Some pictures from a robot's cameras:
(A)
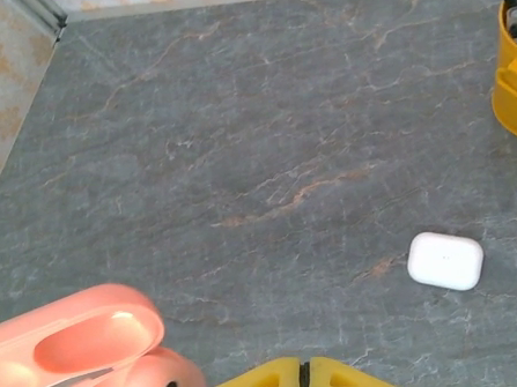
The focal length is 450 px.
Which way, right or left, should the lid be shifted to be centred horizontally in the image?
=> right
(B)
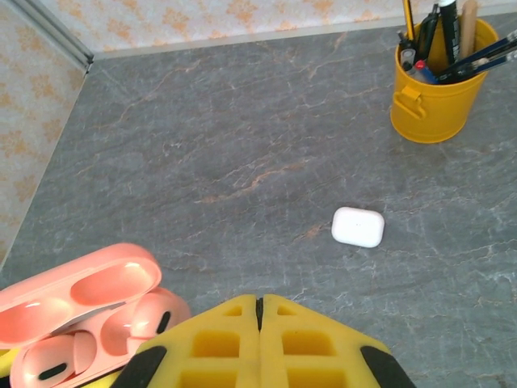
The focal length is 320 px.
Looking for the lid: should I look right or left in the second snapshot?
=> left
